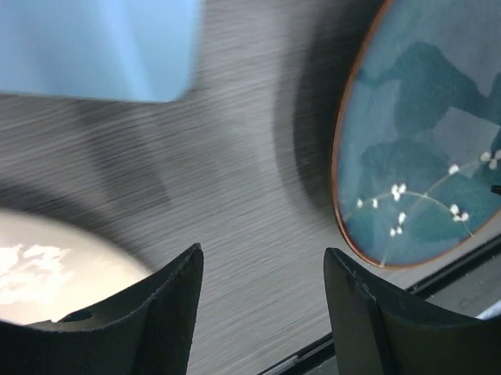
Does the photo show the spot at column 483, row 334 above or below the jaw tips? The spot at column 483, row 334 appears below the jaw tips in the photo.
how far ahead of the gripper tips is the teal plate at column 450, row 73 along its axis The teal plate at column 450, row 73 is 0.114 metres ahead.
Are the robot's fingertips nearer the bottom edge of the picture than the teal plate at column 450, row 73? Yes.
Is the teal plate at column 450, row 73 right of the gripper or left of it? That's right.
